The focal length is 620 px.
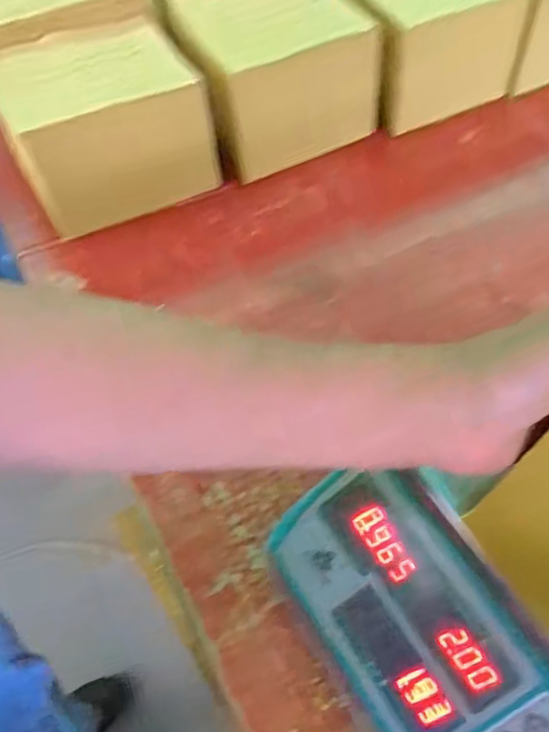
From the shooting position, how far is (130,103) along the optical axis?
56.4cm

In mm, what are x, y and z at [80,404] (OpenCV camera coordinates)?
(-83, 18, 269)

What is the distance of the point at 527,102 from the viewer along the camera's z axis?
76.6 centimetres

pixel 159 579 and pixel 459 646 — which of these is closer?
pixel 459 646

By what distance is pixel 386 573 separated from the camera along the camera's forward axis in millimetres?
366

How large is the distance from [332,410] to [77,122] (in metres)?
0.39

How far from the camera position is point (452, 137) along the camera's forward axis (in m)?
0.72

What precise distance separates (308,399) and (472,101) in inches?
23.53

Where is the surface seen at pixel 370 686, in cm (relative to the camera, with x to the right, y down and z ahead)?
(5.7, 19.1, 34.7)

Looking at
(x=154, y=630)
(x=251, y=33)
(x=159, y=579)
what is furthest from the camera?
(x=154, y=630)

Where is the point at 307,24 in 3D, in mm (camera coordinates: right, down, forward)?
(36, -349, 701)

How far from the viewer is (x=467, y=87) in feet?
2.36

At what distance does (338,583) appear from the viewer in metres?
0.37

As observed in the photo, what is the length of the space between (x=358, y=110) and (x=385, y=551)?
0.47m

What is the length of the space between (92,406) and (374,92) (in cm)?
51.6

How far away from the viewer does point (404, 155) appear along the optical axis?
27.44 inches

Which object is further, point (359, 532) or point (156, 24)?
point (156, 24)

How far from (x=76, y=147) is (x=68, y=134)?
0.061 ft

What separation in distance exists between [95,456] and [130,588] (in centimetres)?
114.4

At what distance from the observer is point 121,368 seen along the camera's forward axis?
0.27m

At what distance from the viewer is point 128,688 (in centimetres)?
114.8

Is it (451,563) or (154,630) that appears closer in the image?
(451,563)

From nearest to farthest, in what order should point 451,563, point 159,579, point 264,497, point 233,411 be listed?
1. point 233,411
2. point 451,563
3. point 264,497
4. point 159,579
